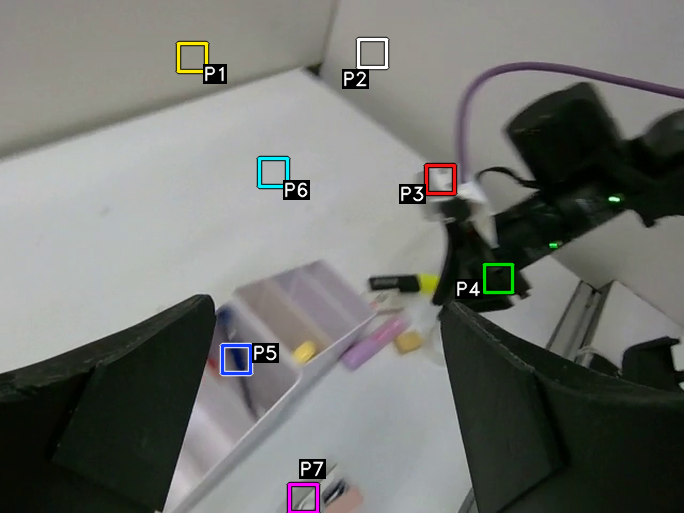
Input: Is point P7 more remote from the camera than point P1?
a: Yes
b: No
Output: b
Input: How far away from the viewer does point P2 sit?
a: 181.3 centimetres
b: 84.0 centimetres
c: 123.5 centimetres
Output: b
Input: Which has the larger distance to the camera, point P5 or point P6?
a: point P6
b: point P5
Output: a
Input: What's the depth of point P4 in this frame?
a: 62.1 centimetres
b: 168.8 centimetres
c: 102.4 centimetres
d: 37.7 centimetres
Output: d
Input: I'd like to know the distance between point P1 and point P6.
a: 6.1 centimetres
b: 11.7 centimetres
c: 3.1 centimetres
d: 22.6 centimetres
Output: d
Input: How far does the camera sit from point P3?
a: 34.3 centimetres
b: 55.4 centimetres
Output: a
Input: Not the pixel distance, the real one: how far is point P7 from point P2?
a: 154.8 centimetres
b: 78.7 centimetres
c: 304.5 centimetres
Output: b
